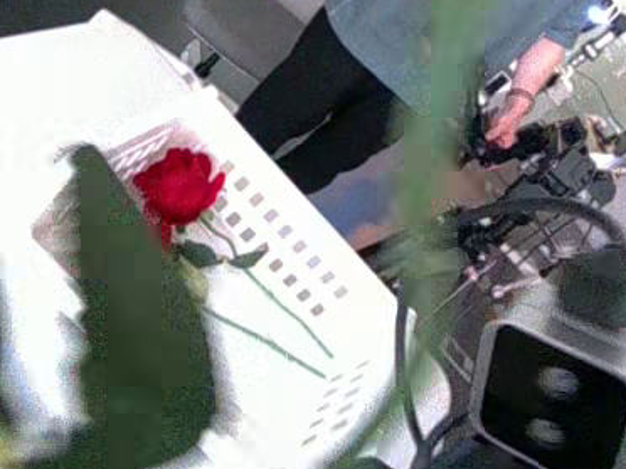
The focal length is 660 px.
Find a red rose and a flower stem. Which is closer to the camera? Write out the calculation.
Red rose: pixel (175, 189), depth: about 68.9 cm
Flower stem: pixel (310, 370), depth: about 75.9 cm
Comparison: 68.9 < 75.9
Closer to the camera: red rose
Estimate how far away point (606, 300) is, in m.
0.168
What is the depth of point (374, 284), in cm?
78.5
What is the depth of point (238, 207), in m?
0.777
